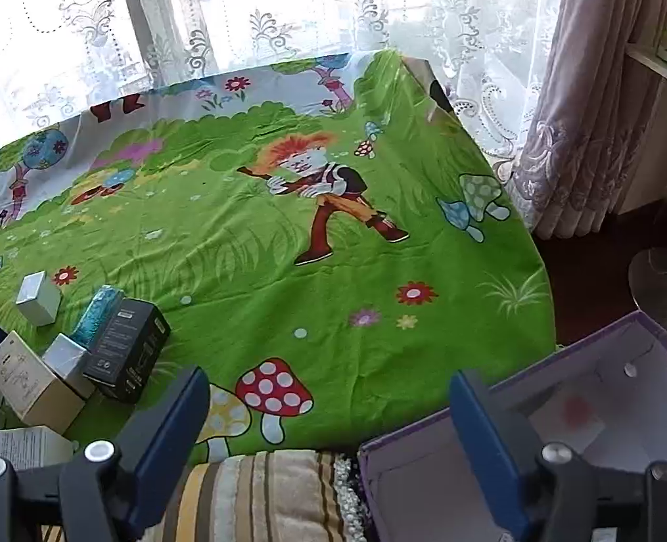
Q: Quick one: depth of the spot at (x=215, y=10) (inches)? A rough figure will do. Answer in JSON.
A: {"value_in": 24}
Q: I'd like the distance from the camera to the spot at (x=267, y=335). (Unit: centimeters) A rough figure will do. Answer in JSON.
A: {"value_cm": 34}
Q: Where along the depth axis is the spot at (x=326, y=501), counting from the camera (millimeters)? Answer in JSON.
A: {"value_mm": 219}
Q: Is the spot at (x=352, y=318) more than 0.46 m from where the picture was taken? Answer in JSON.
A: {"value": false}
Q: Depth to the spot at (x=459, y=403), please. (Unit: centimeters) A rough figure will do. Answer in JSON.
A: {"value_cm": 10}
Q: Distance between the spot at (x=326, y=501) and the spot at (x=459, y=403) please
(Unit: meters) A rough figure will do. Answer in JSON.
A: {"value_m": 0.16}
